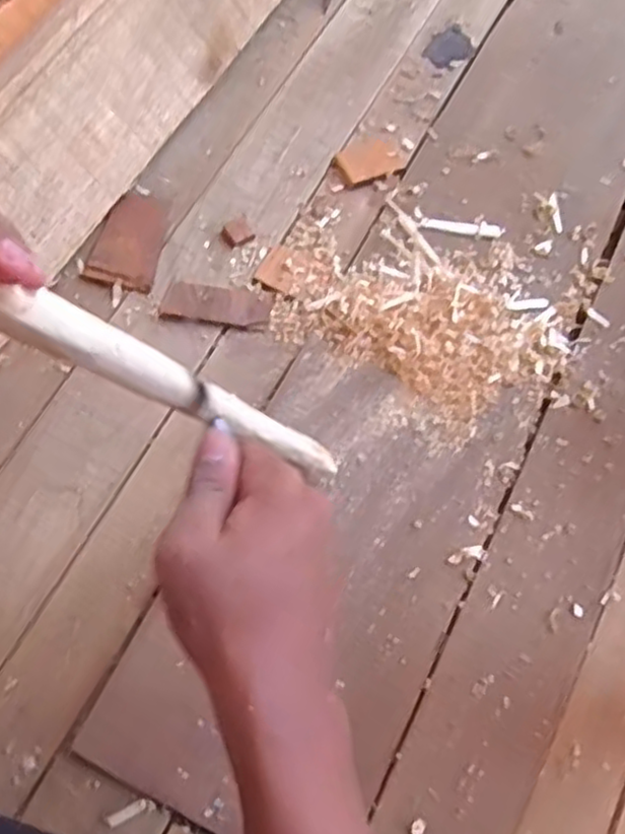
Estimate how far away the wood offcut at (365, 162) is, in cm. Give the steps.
Opposite edges: (337, 170), (398, 149)
True size: about 6.1 cm
Size in the image = sqrt((398 - 337)^2 + (170 - 149)^2) = 65 px
Focal length: about 720 px
Distance from the camera = focal length * true size / size in the image = 720 * 6.1 / 65 = 67.6 cm
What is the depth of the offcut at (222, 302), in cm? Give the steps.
Opposite edges: (163, 297), (270, 312)
True size: about 9.2 cm
Size in the image = sqrt((270 - 163)^2 + (312 - 297)^2) = 108 px
Distance from the camera = focal length * true size / size in the image = 720 * 9.2 / 108 = 61.3 cm
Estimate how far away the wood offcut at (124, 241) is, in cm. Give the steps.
Opposite edges: (138, 191), (109, 286)
True size: about 8.7 cm
Size in the image = sqrt((138 - 109)^2 + (286 - 191)^2) = 99 px
Distance from the camera = focal length * true size / size in the image = 720 * 8.7 / 99 = 63.3 cm
